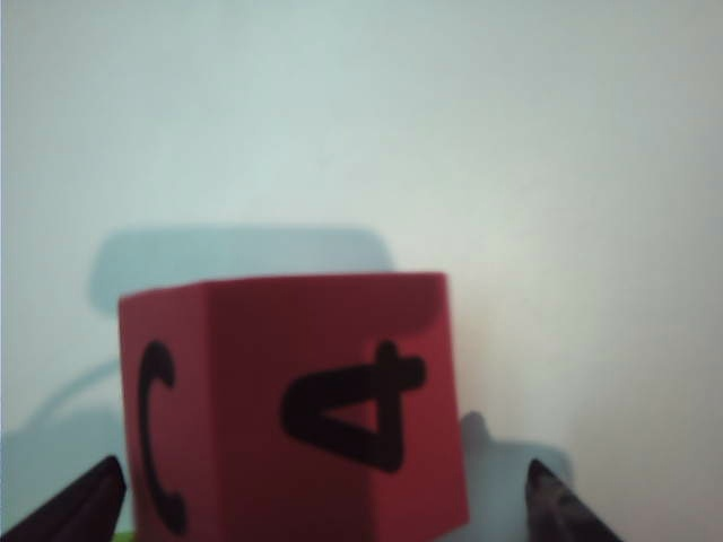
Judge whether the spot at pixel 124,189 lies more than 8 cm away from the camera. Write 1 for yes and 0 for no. 1
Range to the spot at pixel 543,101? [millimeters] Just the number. 136
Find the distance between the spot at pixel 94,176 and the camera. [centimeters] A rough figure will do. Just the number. 14
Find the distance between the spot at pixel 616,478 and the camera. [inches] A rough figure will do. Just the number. 5
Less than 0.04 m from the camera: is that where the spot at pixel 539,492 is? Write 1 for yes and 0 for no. 0
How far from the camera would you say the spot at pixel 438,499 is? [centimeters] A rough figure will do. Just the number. 10
